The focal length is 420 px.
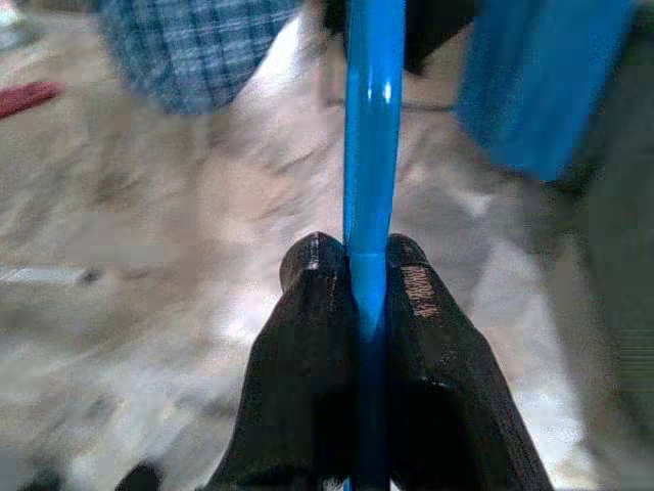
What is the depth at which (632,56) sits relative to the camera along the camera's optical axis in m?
0.836

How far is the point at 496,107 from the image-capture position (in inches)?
36.96

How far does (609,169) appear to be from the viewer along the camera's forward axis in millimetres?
859

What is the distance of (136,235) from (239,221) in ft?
0.828

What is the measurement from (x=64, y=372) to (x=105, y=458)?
203mm

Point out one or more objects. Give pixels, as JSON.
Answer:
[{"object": "blue hanger bar", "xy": [371, 153]}]

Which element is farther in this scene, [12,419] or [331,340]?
[12,419]

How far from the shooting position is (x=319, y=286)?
70mm

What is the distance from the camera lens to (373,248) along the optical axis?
0.074m

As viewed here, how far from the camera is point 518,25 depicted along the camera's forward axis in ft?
2.777

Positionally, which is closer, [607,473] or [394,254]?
[394,254]

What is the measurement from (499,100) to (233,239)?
27.44 inches

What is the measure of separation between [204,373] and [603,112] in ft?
3.325

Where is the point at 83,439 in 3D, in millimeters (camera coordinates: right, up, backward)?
(-456, -365, -765)

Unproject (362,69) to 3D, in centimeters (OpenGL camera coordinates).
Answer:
(0.6, 2.9, -7.0)

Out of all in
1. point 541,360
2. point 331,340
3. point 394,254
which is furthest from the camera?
point 541,360

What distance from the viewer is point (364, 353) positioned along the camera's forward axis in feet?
0.220

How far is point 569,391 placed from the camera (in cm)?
82.4
